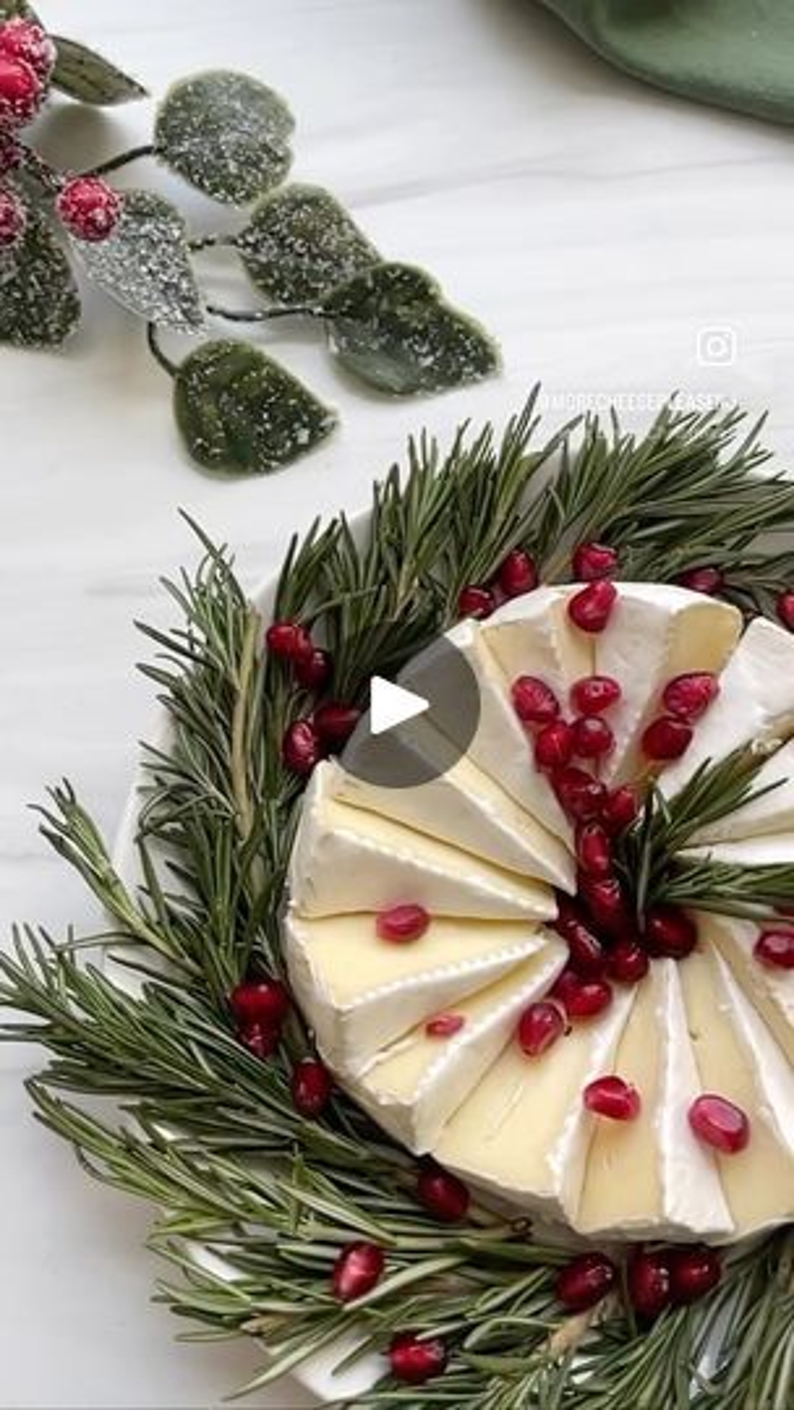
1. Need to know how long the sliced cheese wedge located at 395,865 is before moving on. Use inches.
2.0 in
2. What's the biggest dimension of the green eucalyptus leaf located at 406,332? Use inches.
1.6 in
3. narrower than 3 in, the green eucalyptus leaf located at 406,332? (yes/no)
yes
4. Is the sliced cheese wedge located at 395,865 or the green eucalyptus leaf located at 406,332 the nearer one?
the sliced cheese wedge
